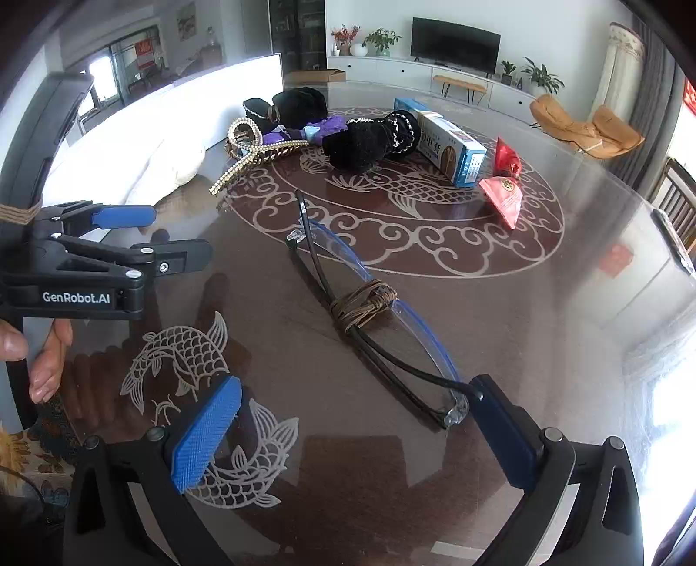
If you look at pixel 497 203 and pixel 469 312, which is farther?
pixel 497 203

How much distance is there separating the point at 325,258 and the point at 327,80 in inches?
113.09

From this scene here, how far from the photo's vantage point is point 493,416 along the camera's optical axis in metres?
0.075

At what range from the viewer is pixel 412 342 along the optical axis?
4.64 inches

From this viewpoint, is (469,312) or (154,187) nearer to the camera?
(469,312)

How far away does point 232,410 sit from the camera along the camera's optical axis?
0.089 meters

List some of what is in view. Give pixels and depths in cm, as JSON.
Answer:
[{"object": "white box wall", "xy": [174, 118], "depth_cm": 18.4}]

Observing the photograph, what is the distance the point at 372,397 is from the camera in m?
0.105

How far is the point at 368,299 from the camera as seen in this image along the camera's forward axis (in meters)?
0.124

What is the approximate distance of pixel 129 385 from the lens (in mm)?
103

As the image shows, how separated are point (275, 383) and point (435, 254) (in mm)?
110

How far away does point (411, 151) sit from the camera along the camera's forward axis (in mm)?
203

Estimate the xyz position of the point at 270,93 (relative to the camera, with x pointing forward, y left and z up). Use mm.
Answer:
(286, 114, 295)

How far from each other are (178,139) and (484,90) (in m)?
2.551

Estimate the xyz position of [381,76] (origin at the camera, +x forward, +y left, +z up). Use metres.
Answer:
(2.020, -0.319, 2.281)

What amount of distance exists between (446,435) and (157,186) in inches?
10.64

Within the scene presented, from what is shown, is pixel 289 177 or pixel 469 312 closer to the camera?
pixel 469 312

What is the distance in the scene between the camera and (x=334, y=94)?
38.1 centimetres
